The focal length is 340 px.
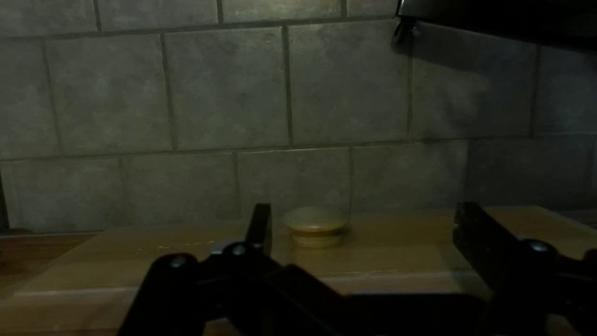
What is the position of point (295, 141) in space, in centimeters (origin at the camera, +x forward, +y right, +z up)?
(89.2, -1.5, 7.5)

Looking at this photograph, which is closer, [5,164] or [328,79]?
[328,79]

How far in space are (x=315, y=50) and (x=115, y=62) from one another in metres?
0.507

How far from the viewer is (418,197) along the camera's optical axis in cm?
90.9

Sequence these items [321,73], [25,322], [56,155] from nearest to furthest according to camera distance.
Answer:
1. [25,322]
2. [321,73]
3. [56,155]

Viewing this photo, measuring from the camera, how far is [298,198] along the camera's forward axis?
918mm

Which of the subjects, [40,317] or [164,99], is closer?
[40,317]

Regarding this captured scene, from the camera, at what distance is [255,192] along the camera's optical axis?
91.9 cm

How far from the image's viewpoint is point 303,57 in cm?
85.6

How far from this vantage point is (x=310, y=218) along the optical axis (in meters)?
0.219

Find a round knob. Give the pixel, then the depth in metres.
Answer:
(315,229), 0.206 metres

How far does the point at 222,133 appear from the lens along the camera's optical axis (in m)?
0.894

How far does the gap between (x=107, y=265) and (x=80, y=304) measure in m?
0.036

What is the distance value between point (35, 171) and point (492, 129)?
1.213 metres

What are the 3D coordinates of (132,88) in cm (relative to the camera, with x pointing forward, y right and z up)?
(88.0, -43.3, 21.0)

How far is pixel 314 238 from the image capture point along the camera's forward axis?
21.2 cm

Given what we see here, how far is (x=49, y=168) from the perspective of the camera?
924 mm

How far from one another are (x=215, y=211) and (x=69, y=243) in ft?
1.179
